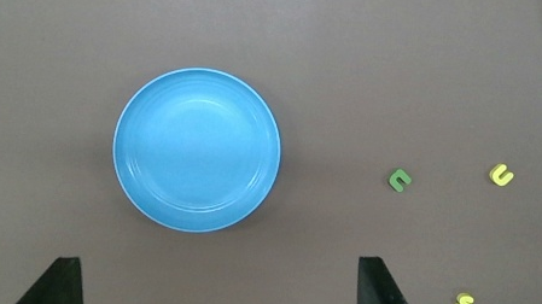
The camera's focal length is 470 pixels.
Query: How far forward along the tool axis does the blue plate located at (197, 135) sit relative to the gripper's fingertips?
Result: 40.8 cm.
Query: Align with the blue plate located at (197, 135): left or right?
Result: Left.
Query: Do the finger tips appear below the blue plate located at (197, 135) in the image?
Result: Yes.
